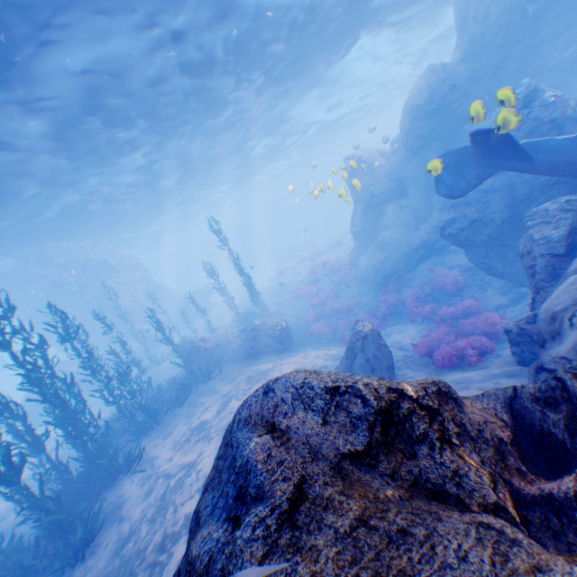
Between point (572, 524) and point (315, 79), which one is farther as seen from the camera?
point (315, 79)

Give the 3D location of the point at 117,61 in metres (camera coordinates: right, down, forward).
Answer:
(-6.27, -8.33, 10.59)

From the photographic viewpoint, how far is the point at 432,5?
758 inches

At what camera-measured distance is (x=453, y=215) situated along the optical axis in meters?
12.0

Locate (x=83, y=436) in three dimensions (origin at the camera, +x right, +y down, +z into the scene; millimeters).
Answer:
(-6443, 4659, 9062)

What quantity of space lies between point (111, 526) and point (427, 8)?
30851mm

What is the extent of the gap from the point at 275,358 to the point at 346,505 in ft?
41.8

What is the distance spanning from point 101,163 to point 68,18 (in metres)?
9.47

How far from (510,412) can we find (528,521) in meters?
1.27

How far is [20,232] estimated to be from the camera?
19625 mm

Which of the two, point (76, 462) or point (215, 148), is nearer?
point (76, 462)

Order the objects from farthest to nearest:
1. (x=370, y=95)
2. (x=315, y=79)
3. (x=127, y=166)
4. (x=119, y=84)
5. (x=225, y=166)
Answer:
(x=370, y=95) > (x=225, y=166) > (x=315, y=79) > (x=127, y=166) > (x=119, y=84)

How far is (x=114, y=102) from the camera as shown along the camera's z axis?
12508 mm

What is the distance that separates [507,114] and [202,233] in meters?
71.9

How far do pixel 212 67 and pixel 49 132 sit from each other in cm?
770

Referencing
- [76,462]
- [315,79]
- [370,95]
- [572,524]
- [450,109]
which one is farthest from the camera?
[370,95]

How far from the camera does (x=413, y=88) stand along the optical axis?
52.7 feet

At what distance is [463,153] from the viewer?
33.3 feet

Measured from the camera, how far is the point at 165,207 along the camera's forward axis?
106ft

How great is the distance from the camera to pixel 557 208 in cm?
759

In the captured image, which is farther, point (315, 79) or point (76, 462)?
point (315, 79)

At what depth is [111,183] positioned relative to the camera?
19.7 m

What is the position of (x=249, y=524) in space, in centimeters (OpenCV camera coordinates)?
(-18, 109, 133)
